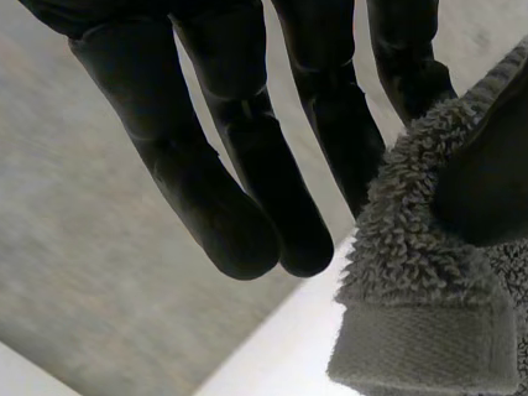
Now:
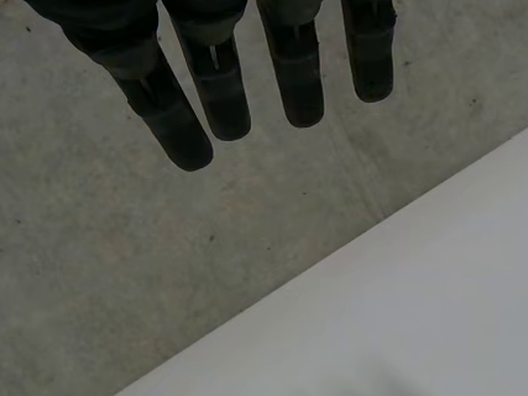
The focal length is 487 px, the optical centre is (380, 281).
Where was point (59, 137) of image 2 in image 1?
[138, 156]
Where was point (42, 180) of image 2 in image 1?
[133, 195]
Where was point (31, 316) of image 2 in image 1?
[152, 307]
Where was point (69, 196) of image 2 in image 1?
[157, 203]
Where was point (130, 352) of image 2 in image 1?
[232, 321]
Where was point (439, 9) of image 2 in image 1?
out of view
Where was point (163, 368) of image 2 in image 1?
[263, 328]
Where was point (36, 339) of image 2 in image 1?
[160, 325]
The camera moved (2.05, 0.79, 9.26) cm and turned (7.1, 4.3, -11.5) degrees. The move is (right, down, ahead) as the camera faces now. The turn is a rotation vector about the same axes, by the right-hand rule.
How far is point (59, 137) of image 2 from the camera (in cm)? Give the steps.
Match in image 1: (138, 156)
Lens distortion: small
Without the rotation = (138, 156) rotated by (-7.1, -4.3, 11.5) degrees = (124, 165)
Disparity in x = 124 − 59 = 65 px
Pixels from centre = 124 − 380 = -256 px
Depth = (focal length × move right − pixels from centre × move ahead) ÷ disparity = (487 × 2.05 − (-256) × 9.26) ÷ 65 = (998.35 − (-2370.56)) ÷ 65 = 3368.91 ÷ 65 = 51.8 cm
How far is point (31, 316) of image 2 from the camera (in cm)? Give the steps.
Match in image 1: (152, 307)
Lens distortion: small
Without the rotation = (152, 307) rotated by (-7.1, -4.3, 11.5) degrees = (97, 318)
Disparity in x = 97 − 31 = 66 px
Pixels from centre = 97 − 380 = -283 px
Depth = (focal length × move right − pixels from centre × move ahead) ÷ disparity = (487 × 2.05 − (-283) × 9.26) ÷ 66 = (998.35 − (-2620.58)) ÷ 66 = 3618.93 ÷ 66 = 54.8 cm
